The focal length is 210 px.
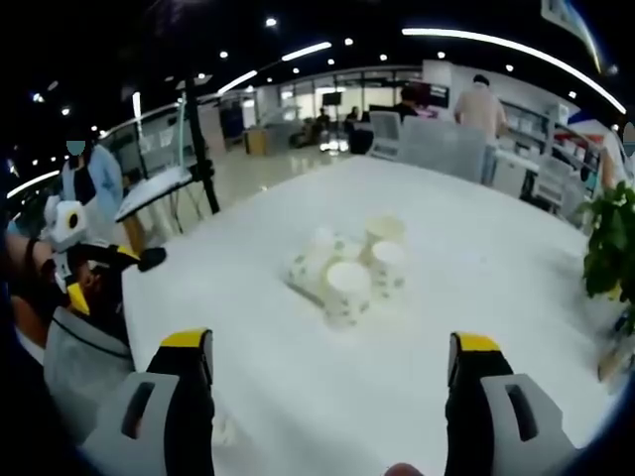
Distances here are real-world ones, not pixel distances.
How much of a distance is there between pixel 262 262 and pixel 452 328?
14.14 inches

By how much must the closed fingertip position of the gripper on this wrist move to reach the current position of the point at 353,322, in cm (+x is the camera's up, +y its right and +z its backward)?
(-5.2, 2.2, -13.6)

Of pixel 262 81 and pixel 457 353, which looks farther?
pixel 262 81

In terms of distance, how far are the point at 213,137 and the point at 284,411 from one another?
5834 millimetres

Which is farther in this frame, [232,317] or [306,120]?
[306,120]

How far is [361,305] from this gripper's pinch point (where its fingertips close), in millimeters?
126

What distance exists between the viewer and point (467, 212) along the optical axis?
54.2cm

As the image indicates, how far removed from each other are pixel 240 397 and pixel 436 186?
838 mm

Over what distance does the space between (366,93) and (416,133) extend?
4.55m

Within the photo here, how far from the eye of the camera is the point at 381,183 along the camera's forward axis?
73.4 centimetres

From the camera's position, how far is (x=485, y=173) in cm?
165.6

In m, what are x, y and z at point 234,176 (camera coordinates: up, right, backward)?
(1.290, -1.847, -3.719)

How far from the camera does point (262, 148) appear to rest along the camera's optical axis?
438.6 centimetres

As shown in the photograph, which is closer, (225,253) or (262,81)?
(225,253)

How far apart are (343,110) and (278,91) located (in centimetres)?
193.7

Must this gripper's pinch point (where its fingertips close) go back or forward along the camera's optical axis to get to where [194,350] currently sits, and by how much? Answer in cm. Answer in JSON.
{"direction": "back", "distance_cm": 5.5}

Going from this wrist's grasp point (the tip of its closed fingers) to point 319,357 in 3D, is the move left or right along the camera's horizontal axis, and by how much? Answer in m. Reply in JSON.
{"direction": "left", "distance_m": 0.022}

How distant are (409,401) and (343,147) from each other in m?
4.91

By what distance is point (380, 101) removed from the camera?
4180 millimetres

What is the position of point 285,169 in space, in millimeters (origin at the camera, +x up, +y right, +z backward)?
(1358, -811, -3732)

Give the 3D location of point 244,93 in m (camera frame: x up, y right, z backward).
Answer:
(3.950, -2.242, -4.276)

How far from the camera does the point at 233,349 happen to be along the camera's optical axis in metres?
0.25

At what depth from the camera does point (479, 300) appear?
0.934ft

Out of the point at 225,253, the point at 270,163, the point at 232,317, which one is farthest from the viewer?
the point at 270,163

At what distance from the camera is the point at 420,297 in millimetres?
309

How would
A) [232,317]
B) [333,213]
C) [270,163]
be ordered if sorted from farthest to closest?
1. [270,163]
2. [333,213]
3. [232,317]

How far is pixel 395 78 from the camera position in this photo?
3.79m
